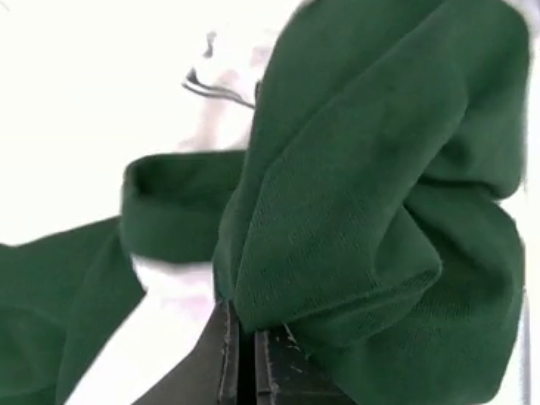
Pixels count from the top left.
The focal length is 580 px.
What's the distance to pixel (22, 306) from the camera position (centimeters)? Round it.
28 cm.
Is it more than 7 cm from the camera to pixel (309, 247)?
Yes.
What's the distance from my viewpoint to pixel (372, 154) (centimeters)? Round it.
13 cm.
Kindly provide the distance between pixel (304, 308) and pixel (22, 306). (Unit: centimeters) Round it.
21 cm.
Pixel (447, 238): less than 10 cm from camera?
No.
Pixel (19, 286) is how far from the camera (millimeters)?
280 mm.
